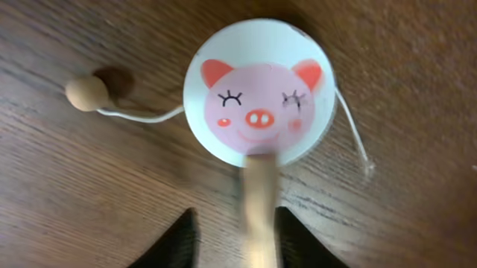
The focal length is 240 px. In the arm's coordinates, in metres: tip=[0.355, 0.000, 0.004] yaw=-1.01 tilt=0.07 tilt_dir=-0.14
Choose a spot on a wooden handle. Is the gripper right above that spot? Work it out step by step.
Wooden handle: at (261, 171)
Where the gripper would land: (236, 198)
Gap right in the image: about 0.009 m
Gap up in the image: about 0.022 m
Image right, in the arm's axes = (cos(yaw), sin(yaw)) = (cos(-1.01), sin(-1.01)) = (0.532, -0.847)
Image up, in the arm's axes = (-sin(yaw), cos(yaw)) = (0.847, 0.532)
Move = gap right * image right + gap up * image up = 0.009 * (0.532, -0.847) + 0.022 * (0.847, 0.532) = (0.023, 0.004) m
New position = tip + move = (0.355, 0.000) + (0.023, 0.004) = (0.378, 0.004) m
Length of the move = sqrt(0.023^2 + 0.004^2) = 0.023 m
Lined up (within 0.02 m)? 0.023 >= 0.02, so no
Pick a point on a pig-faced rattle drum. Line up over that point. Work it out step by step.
Pig-faced rattle drum: at (261, 90)
Where the gripper would land: (236, 198)
Gap right in the image: about 0.007 m
Gap up in the image: about 0.052 m
Image right, in the arm's axes = (cos(yaw), sin(yaw)) = (cos(-1.01), sin(-1.01)) = (0.532, -0.847)
Image up, in the arm's axes = (-sin(yaw), cos(yaw)) = (0.847, 0.532)
Move = gap right * image right + gap up * image up = 0.007 * (0.532, -0.847) + 0.052 * (0.847, 0.532) = (0.048, 0.022) m
New position = tip + move = (0.355, 0.000) + (0.048, 0.022) = (0.403, 0.022) m
Length of the move = sqrt(0.048^2 + 0.022^2) = 0.053 m
Lined up to begin with (within 0.02 m)? 0.053 >= 0.02, so no
